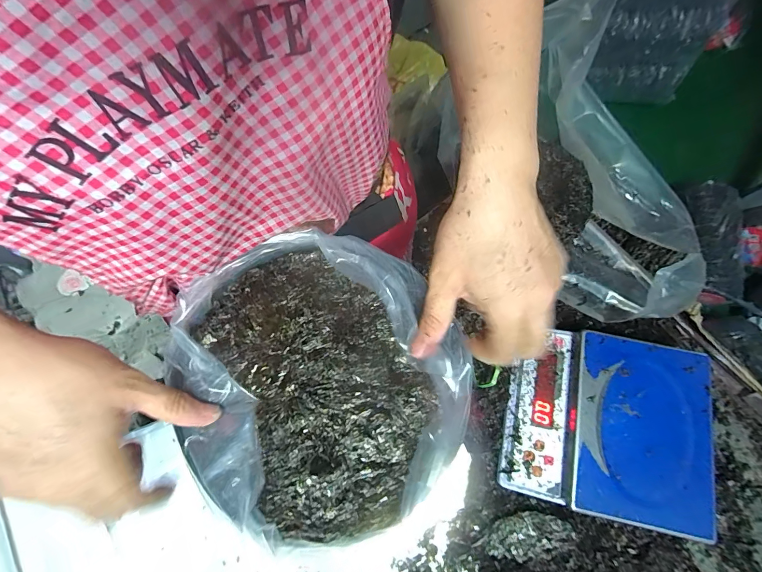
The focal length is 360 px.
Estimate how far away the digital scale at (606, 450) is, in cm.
58.6
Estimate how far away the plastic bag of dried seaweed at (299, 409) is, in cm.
26.4
